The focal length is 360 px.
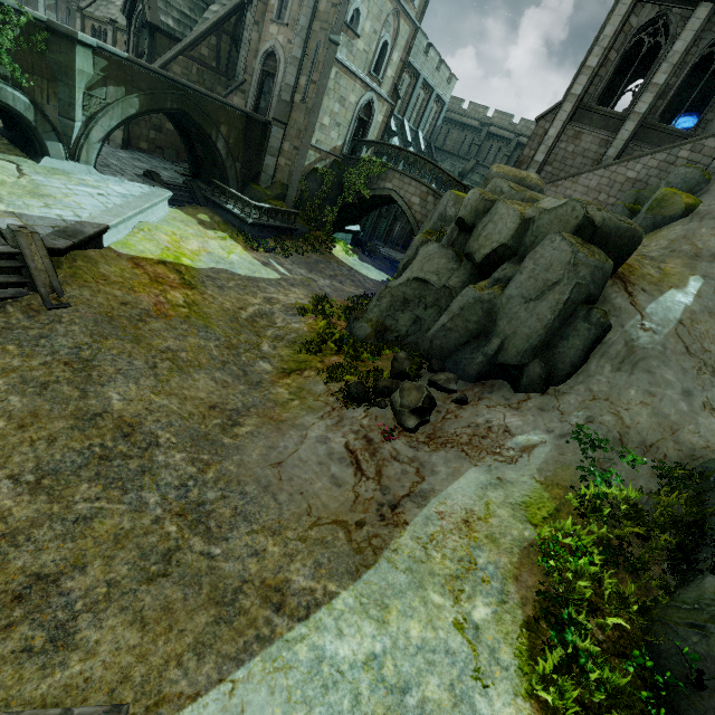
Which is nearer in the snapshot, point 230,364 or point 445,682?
point 445,682

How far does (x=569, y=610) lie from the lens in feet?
17.6

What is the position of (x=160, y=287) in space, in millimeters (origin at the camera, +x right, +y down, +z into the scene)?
(-6446, -2283, 11688)

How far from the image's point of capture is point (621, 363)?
28.8 ft

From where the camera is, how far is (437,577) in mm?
5871

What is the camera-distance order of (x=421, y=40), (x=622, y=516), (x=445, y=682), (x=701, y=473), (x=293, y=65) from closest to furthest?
(x=445, y=682) → (x=622, y=516) → (x=701, y=473) → (x=293, y=65) → (x=421, y=40)

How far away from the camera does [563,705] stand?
15.3 ft

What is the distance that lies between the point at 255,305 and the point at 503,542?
39.1 feet

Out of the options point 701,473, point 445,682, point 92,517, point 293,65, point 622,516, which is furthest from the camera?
point 293,65

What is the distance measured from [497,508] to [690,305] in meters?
8.41

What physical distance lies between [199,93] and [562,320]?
20346 mm

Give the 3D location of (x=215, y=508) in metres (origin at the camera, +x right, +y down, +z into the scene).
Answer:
(-2.60, 2.77, 6.54)

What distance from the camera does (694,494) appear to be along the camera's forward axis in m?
6.93

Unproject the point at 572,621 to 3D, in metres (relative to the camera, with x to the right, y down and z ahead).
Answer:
(3.18, 3.90, 5.28)

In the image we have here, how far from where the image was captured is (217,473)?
23.9 ft

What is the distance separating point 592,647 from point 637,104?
79.4ft

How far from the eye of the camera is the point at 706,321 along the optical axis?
9.53 m

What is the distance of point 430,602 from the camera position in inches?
219

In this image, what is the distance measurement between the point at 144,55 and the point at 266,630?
31.4m

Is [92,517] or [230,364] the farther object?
[230,364]

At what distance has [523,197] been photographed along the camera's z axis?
1238 cm

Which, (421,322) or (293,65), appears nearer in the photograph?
(421,322)

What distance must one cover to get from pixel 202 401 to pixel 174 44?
2725cm
